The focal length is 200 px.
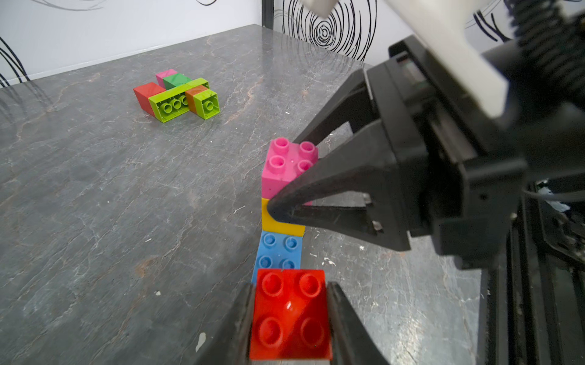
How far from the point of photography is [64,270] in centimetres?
18.0

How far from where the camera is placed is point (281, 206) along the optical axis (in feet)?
0.385

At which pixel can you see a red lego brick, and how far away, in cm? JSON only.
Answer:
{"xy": [291, 312], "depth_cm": 8.4}

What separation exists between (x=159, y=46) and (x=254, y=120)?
1.185 ft

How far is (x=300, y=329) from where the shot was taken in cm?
7.9

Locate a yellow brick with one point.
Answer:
(278, 224)

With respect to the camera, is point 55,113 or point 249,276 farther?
point 55,113

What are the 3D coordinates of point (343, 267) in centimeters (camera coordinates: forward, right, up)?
(20.4, 5.3, -7.8)

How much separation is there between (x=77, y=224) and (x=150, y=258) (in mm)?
89

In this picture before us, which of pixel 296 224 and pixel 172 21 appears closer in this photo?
pixel 296 224

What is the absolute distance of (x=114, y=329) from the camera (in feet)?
0.519

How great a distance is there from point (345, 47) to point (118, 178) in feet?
2.145

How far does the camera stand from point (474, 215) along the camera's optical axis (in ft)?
0.206

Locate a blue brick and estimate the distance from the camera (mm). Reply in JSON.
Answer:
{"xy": [278, 252], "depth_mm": 137}

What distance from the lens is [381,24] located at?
54.3 centimetres

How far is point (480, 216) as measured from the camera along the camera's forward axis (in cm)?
6.2

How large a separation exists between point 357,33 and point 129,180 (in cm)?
65.2

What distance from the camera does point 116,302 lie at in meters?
0.169

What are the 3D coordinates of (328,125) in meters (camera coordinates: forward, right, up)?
(0.123, 0.023, 0.033)
